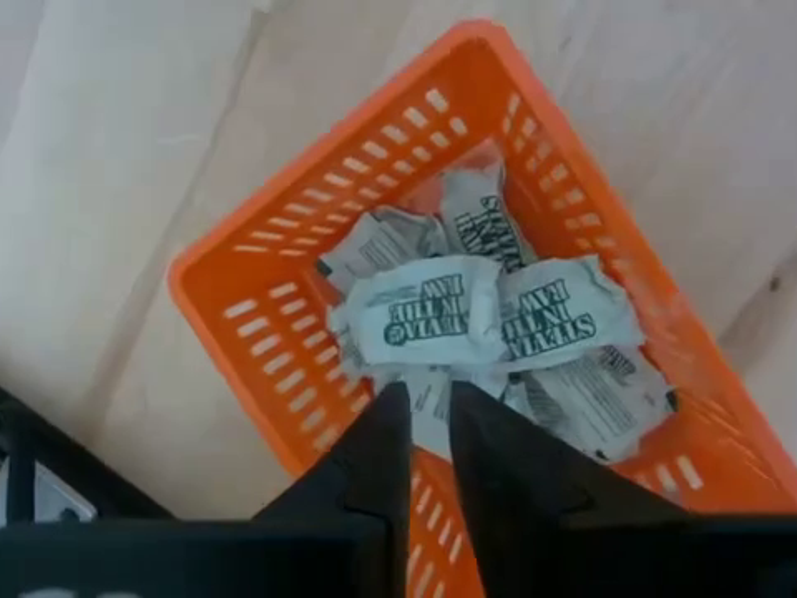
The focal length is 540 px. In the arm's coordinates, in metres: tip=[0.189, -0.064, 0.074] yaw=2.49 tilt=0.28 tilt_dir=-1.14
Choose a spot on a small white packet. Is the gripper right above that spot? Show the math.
Small white packet: pixel (567, 313)
Where the gripper would land: (455, 327)
Gap right in the image: about 0.032 m
Gap up in the image: about 0.006 m
Image right, in the arm's axes = (cos(yaw), sin(yaw)) = (cos(2.49), sin(2.49)) = (-0.795, 0.606)
Image up, in the arm's axes = (-sin(yaw), cos(yaw)) = (-0.606, -0.795)
Move = gap right * image right + gap up * image up = 0.032 * (-0.795, 0.606) + 0.006 * (-0.606, -0.795) = (-0.029, 0.015) m
Target = tip + move = (0.189, -0.064) + (-0.029, 0.015) = (0.160, -0.049) m
Length of the move = sqrt((-0.029)^2 + 0.015^2) = 0.033 m
Lined up (within 0.02 m)? 0.033 >= 0.02, so no
